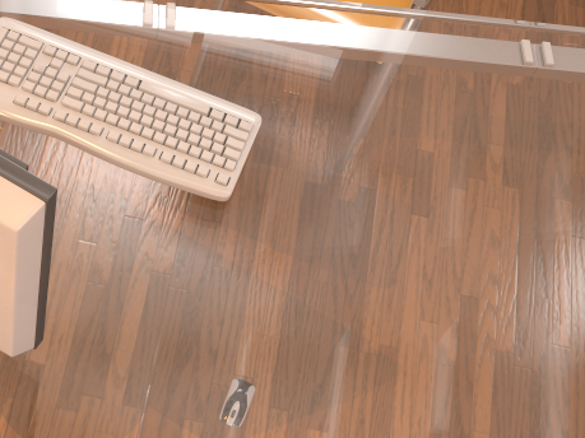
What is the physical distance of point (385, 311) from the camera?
5.71ft

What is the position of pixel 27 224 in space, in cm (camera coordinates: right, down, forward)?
(-29, 1, 123)

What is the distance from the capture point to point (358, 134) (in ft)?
6.29

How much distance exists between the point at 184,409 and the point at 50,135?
498 millimetres

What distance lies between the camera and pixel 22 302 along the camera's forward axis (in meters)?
1.38

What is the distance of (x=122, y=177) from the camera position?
1.76 meters

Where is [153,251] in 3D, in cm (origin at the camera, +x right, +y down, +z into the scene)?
(-21, 5, 170)

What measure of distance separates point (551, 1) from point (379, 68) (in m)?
1.46

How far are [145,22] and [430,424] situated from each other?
0.83m

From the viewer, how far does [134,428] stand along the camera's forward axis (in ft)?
5.06

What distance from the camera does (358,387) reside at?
1.66 metres

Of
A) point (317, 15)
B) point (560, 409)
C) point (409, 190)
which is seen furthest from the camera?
point (317, 15)

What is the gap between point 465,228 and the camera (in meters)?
1.86

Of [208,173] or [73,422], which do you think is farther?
[208,173]

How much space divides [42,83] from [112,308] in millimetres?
403

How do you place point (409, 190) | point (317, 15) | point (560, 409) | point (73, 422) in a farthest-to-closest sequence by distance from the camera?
point (317, 15) → point (409, 190) → point (560, 409) → point (73, 422)

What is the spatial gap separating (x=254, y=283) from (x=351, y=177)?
0.88 ft

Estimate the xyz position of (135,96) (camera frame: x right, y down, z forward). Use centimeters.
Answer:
(-25, -20, 182)

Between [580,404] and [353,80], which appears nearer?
[580,404]

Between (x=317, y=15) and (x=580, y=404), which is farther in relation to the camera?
(x=317, y=15)

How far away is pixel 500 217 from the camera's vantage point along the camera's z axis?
6.20 ft

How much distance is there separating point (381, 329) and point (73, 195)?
51 cm

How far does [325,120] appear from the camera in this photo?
1.92 metres
